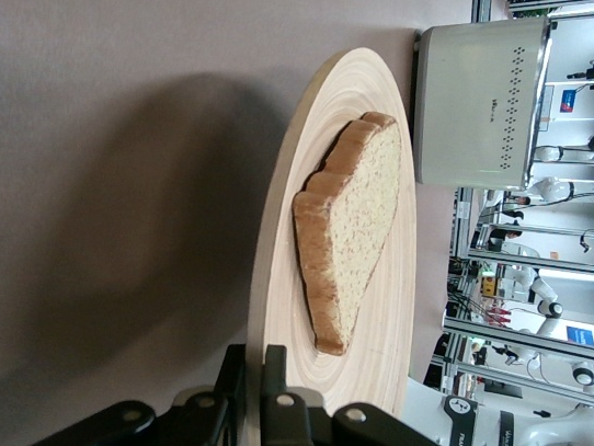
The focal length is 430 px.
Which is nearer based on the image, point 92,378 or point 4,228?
point 4,228

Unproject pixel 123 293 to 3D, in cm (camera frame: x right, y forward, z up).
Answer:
(-8.3, 19.9, -3.3)

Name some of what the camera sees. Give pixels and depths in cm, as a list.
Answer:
- slice (353, 227): 23.7 cm

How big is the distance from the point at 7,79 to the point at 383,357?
30.3cm

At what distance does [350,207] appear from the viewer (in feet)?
0.743

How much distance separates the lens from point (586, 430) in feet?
2.449

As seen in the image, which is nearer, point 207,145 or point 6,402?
point 6,402

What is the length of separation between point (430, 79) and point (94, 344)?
2.023ft

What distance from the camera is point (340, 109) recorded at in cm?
23.6

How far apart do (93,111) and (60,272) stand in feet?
0.223

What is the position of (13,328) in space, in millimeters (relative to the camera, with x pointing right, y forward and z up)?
(-106, 153, -39)

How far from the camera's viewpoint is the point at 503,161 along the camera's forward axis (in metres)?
0.642

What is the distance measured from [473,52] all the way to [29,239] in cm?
63.4

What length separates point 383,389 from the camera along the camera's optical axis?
0.334 m

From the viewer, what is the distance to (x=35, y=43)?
0.150 meters

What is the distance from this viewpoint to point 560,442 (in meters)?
0.748

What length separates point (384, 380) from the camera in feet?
1.108

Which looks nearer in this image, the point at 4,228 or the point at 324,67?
the point at 4,228
